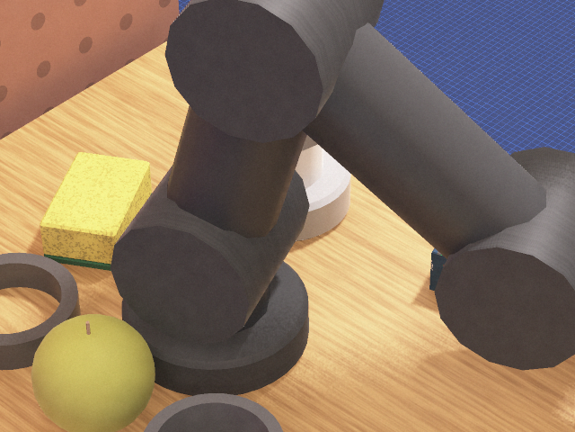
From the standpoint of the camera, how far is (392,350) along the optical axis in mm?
1273

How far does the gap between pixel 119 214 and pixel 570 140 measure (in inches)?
66.75

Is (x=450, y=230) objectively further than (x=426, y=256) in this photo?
No

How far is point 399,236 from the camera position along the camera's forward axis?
137.0cm

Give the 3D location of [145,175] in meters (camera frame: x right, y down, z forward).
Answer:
(-0.110, -0.032, 1.378)

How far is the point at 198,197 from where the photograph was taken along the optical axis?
3.790ft

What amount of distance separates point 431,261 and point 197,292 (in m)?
0.205

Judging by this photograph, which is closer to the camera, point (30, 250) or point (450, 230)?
point (450, 230)

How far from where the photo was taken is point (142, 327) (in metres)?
1.243

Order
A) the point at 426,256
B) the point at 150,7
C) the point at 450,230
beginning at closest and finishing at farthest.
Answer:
the point at 450,230 → the point at 426,256 → the point at 150,7

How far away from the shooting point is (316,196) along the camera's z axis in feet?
4.436

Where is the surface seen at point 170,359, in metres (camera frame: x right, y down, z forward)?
(-0.081, 0.099, 1.221)

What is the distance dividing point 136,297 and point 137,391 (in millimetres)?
69

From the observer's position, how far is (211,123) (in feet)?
3.566

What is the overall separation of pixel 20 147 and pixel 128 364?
0.347 m

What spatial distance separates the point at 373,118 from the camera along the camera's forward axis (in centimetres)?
108.2

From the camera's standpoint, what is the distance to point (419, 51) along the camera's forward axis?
311.9cm

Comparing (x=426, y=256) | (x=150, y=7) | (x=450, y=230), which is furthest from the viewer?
(x=150, y=7)

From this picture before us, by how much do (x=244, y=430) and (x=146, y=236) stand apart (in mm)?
144

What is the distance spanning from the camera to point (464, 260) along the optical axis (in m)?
1.127

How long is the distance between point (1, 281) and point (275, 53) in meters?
0.382

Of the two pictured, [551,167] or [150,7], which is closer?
[551,167]

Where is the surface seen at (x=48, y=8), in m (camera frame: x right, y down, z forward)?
(-0.201, -0.174, 1.489)
